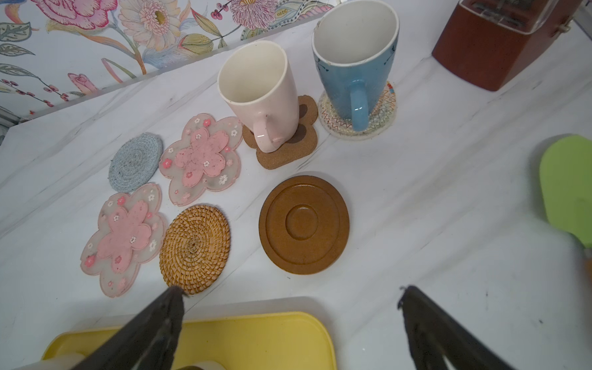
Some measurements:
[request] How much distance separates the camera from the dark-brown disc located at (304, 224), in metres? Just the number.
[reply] 0.270
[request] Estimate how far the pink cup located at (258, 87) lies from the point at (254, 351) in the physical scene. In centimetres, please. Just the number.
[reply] 28.2
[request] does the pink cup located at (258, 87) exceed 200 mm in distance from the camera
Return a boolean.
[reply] true
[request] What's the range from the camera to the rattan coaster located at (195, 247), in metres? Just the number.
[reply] 0.299
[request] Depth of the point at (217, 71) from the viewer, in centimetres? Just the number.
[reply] 40.8
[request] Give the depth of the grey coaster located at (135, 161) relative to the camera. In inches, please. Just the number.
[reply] 14.9
